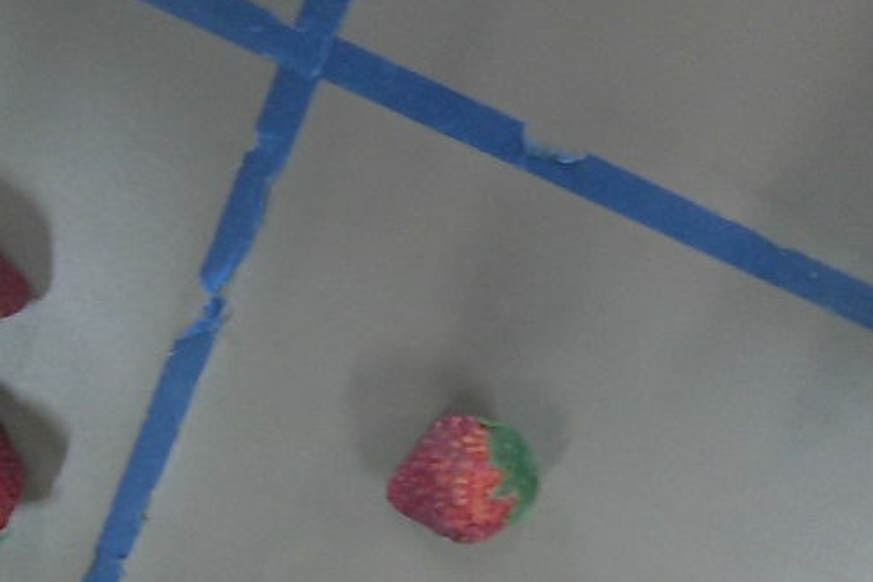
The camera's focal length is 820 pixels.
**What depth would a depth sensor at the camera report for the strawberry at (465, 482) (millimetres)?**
Roughly 197 mm.

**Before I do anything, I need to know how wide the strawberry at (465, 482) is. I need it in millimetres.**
The strawberry at (465, 482): about 30 mm.

